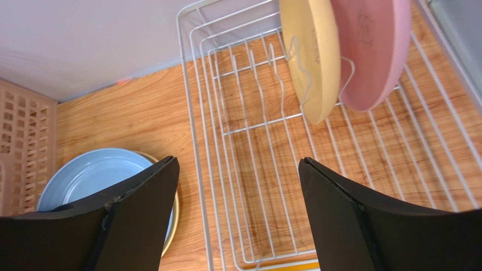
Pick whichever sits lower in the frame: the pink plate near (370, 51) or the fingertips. In the frame, the fingertips appear lower than the pink plate near (370, 51).
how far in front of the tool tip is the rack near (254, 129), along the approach Roughly 183 mm.
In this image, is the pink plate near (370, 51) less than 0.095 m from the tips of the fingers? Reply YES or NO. NO.
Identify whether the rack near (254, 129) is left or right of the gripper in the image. It's right for the rack near (254, 129).
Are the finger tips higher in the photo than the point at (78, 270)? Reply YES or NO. YES.
